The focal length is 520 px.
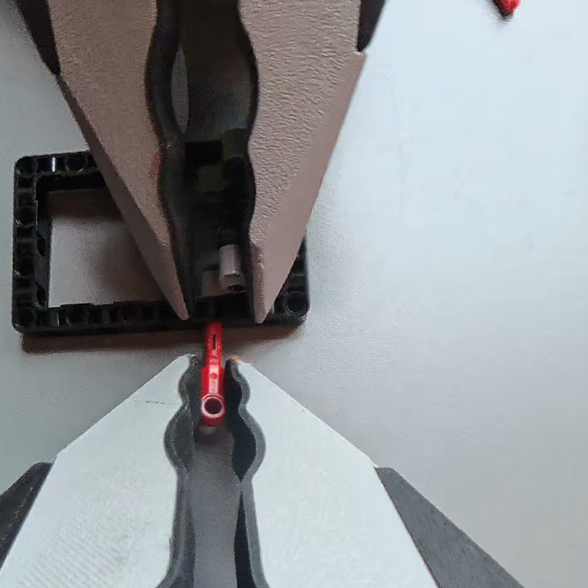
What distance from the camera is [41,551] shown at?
0.07 m

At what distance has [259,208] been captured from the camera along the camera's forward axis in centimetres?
13.1

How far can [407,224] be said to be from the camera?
0.574ft

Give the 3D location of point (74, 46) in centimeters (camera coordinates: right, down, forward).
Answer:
(-4.9, -5.2, 12.3)

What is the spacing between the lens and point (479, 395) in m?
0.15

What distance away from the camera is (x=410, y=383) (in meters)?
0.15

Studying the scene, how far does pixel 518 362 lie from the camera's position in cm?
15.7

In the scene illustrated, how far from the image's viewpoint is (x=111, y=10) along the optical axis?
0.400 feet

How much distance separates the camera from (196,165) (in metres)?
0.18

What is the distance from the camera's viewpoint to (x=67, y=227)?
17.0 cm
